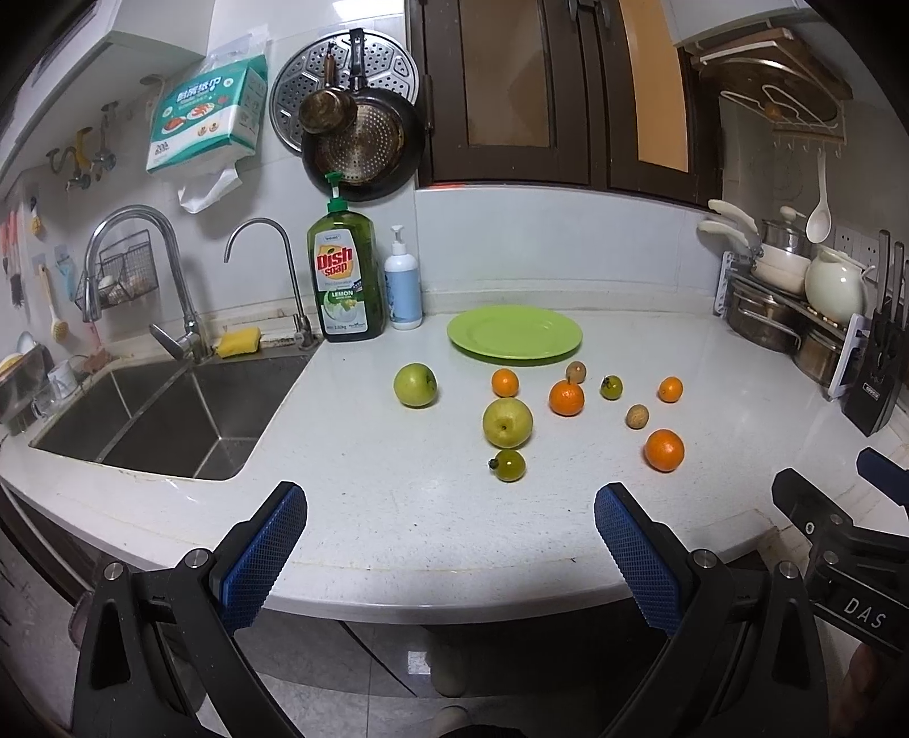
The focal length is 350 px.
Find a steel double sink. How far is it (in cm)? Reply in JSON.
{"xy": [165, 408], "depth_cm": 51.8}
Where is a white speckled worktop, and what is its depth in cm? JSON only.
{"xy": [397, 511], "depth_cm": 28.2}
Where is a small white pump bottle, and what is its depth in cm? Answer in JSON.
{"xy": [402, 289], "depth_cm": 58.4}
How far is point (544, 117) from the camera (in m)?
0.561
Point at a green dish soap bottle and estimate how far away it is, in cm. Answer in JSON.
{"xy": [345, 272], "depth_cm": 52.9}
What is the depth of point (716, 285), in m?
0.664
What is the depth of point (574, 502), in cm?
27.8
